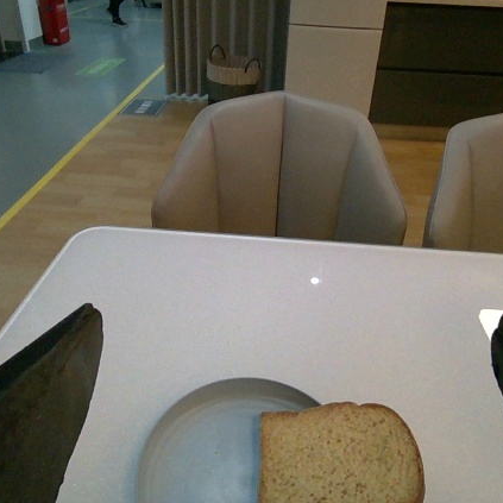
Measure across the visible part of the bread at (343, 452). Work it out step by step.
Actual size ~ 13.8 cm
Endpoints: (261, 452), (419, 452)
Size in pixels = 419 - 261 = 158 px
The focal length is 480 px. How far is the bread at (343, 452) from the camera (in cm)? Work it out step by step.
Distance = focal length * actual size / size in pixels = 480 * 13.8 / 158 = 41.9 cm
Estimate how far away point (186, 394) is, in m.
0.523
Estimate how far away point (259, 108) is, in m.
0.892
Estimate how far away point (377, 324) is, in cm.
63.6
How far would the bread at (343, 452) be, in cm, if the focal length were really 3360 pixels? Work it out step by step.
Distance = focal length * actual size / size in pixels = 3360 * 13.8 / 158 = 293.5 cm
